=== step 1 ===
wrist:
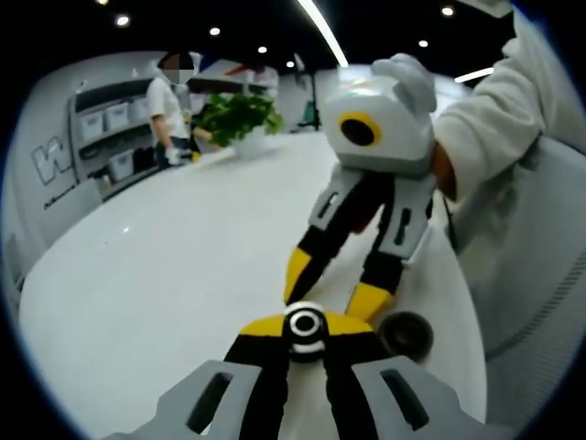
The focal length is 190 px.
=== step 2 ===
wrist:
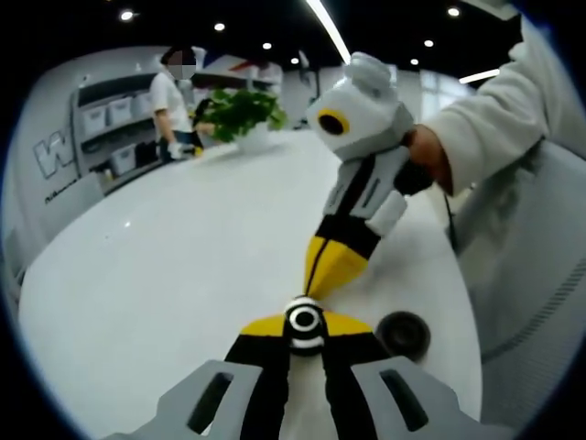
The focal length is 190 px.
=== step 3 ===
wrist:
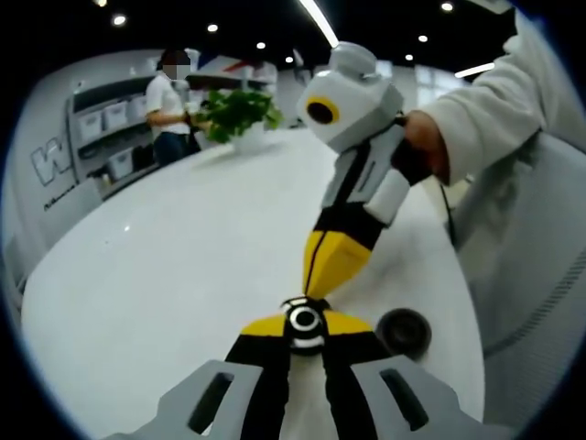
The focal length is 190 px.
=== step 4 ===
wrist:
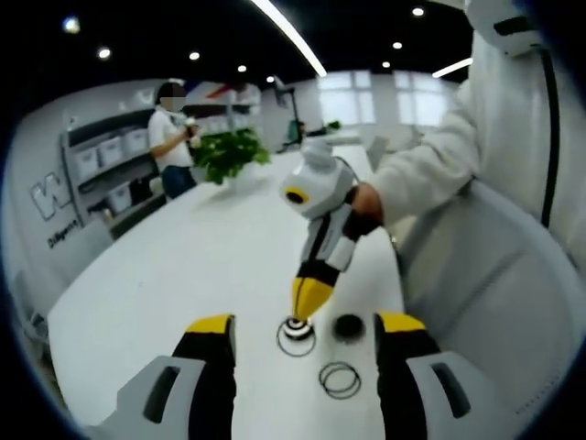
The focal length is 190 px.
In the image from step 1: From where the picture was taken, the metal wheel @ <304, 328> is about 117 mm away.
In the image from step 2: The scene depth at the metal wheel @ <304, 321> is 118 mm.
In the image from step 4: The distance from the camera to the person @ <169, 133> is 1162 mm.
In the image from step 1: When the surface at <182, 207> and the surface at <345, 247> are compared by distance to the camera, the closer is the surface at <345, 247>.
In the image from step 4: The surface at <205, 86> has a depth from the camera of 2763 mm.
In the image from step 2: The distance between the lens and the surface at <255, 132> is 702 mm.
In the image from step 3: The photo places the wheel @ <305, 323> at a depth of 119 mm.
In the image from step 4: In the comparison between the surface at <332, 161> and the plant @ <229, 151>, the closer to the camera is the surface at <332, 161>.
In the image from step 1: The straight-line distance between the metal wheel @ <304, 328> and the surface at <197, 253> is 176 mm.
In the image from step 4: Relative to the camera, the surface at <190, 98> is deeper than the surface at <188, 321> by 2267 mm.
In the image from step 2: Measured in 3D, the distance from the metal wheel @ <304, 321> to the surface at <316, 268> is 43 mm.
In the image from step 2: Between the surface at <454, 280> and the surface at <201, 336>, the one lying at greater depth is the surface at <454, 280>.
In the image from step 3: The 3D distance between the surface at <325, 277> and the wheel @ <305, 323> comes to 35 mm.
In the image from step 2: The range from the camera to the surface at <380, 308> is 143 mm.
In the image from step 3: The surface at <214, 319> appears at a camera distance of 142 mm.
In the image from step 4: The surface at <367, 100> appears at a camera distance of 4089 mm.
